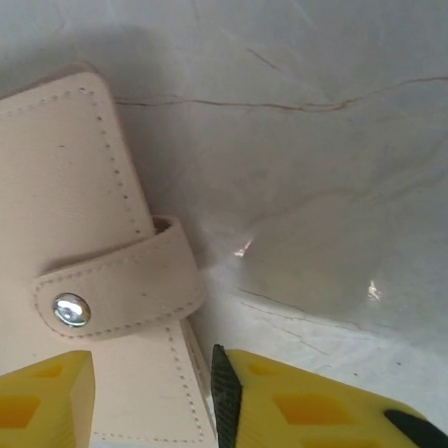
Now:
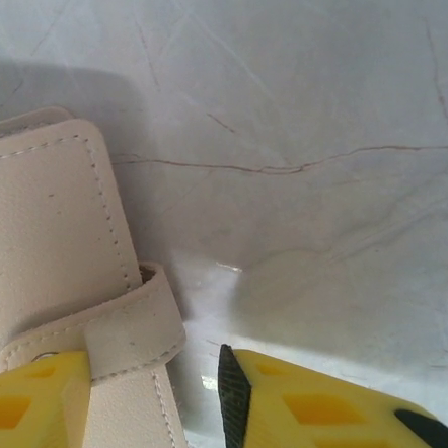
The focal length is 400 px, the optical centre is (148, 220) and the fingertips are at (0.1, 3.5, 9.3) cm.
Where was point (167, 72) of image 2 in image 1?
[209, 6]
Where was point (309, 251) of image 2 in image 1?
[348, 193]
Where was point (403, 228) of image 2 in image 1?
out of view
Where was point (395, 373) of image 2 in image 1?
[432, 324]
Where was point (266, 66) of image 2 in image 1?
out of view
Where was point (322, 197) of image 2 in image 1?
[364, 135]
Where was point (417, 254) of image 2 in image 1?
out of view
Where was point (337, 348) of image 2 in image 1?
[372, 296]
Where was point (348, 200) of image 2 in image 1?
[391, 137]
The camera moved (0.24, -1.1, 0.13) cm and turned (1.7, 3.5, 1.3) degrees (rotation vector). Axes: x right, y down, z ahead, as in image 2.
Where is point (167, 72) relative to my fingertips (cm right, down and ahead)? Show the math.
Match in image 1: (209, 6)
Lens distortion: small
Without the rotation = (209, 6) rotated by (-1.7, -3.5, -1.3) degrees = (179, 21)
Shift in y = 21 - 72 = -51 px
Pixels from centre = 21 - 220 = -199 px
Depth = (focal length * move down - pixels from centre * move ahead) / shift = (400 * (-1.1) - (-199) * 0.13) / (-51) = (-440 - (-25.87)) / (-51) = -414.13 / (-51) = 8.1 cm
Right of the camera = (x - centre x) * depth / focal length = (167 - 148) * 8.1 / 400 = 0.4 cm
Down from the camera = (y - centre y) * depth / focal length = (72 - 220) * 8.1 / 400 = -3.0 cm
From the fingertips = (right, down, depth) - fingertips = (0.4, -3.0, 8.1) - (0.1, 3.5, 9.3) = (0.3, -6.5, -1.2) cm
Between the fingers? no
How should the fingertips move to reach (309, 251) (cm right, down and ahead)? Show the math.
Match in image 1: (348, 193)
Lens distortion: small
Without the rotation = (348, 193) rotated by (-1.7, -3.5, -1.3) degrees = (318, 201)
Shift in y = 201 - 251 = -50 px
Pixels from centre = 201 - 220 = -19 px
Depth = (focal length * move down - pixels from centre * move ahead) / shift = (400 * (-1.1) - (-19) * 0.13) / (-50) = (-440 - (-2.47)) / (-50) = -437.53 / (-50) = 8.8 cm
Right of the camera = (x - centre x) * depth / focal length = (309 - 148) * 8.8 / 400 = 3.5 cm
Down from the camera = (y - centre y) * depth / focal length = (251 - 220) * 8.8 / 400 = 0.7 cm
From the fingertips = (right, down, depth) - fingertips = (3.5, 0.7, 8.8) - (0.1, 3.5, 9.3) = (3.4, -2.8, -0.5) cm
Between the fingers? no
